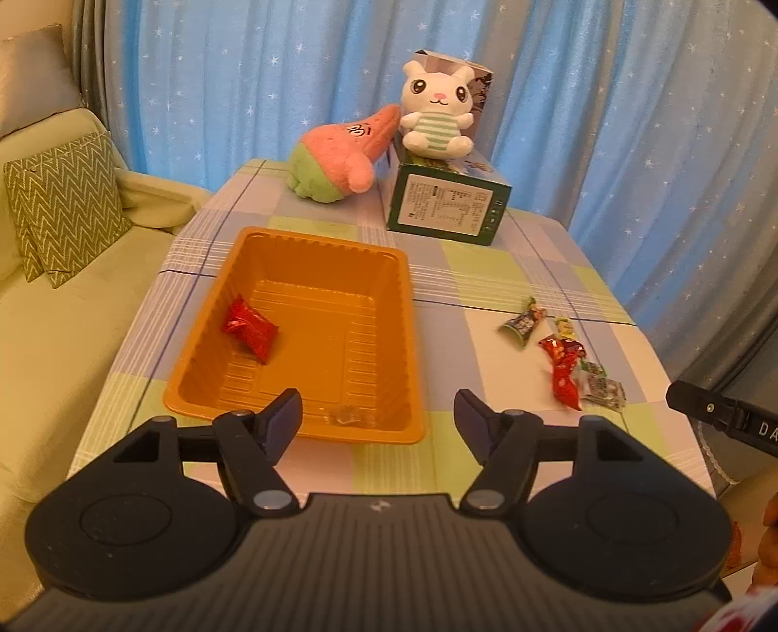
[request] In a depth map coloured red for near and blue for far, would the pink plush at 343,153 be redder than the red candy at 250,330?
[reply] no
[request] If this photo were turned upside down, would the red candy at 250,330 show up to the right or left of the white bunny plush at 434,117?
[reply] right
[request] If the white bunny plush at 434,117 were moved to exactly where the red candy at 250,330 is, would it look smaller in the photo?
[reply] no
